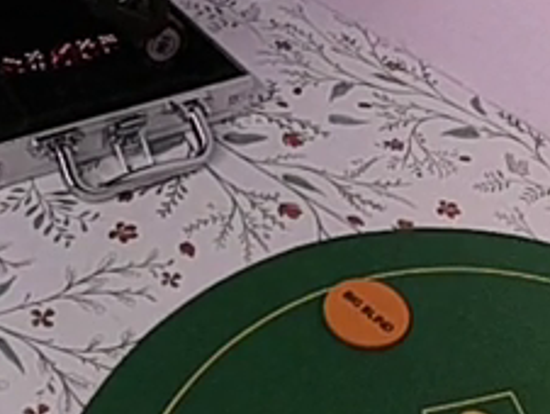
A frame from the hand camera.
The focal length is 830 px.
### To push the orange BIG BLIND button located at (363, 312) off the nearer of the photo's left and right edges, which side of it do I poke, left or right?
left

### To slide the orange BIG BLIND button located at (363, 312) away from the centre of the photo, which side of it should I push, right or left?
left

